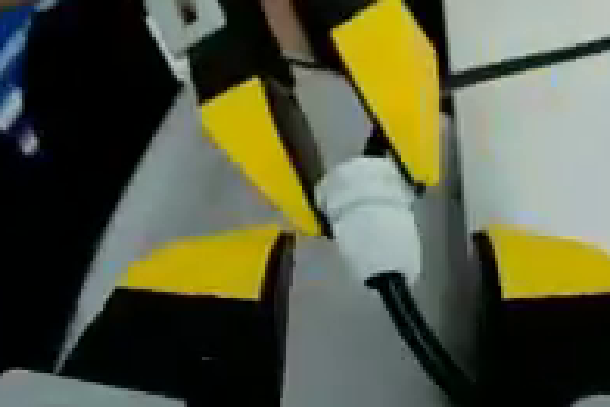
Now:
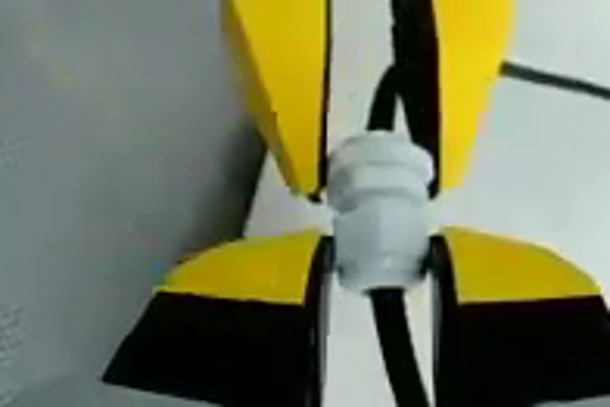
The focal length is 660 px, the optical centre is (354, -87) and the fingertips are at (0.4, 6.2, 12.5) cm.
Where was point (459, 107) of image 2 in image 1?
[394, 110]
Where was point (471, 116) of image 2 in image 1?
[412, 111]
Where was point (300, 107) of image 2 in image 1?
[285, 183]
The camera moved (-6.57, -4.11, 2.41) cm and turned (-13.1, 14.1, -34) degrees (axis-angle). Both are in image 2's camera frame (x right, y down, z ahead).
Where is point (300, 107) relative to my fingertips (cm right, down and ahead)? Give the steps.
In image 1: (285, 183)
Lens distortion: large, but it has little effect on this depth
Without the rotation = (285, 183) rotated by (13.1, -14.1, 34) degrees = (27, -91)
Parallax in x = 27 - 300 = -273 px
Pixels from centre = 27 - 354 = -327 px
Depth = (focal length * move right - pixels from centre * move ahead) / parallax = (660 * (-6.57) - (-327) * 2.41) / (-273) = (-4336.2 - (-788.07)) / (-273) = -3548.13 / (-273) = 13.0 cm
Right of the camera = (x - centre x) * depth / focal length = (300 - 354) * 13.0 / 660 = -1.1 cm
Down from the camera = (y - centre y) * depth / focal length = (107 - (-87)) * 13.0 / 660 = 3.8 cm
From the fingertips = (right, down, depth) - fingertips = (-1.1, 3.8, 13.0) - (0.4, 6.2, 12.5) = (-1.5, -2.4, 0.5) cm
Between the fingers? no
